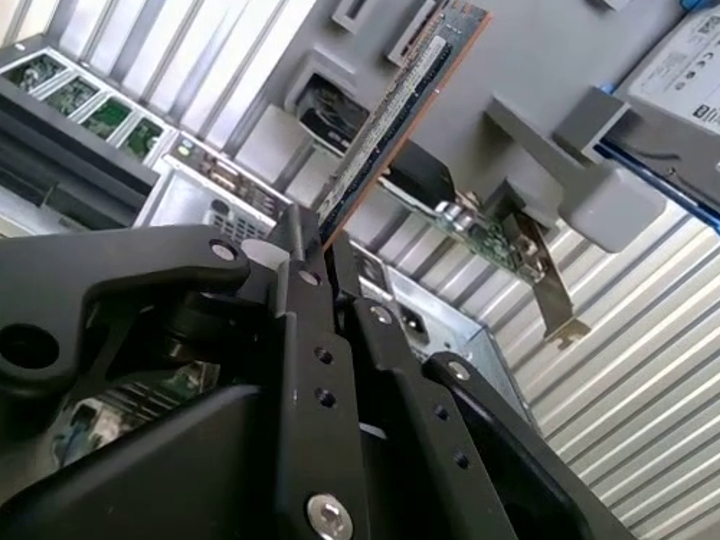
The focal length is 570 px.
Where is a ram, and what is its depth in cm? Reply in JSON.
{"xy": [398, 110], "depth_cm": 13.2}
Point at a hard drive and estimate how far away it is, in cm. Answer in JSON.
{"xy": [699, 58], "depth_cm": 28.1}
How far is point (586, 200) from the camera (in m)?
0.221
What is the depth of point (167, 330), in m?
0.102
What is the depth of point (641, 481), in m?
0.497
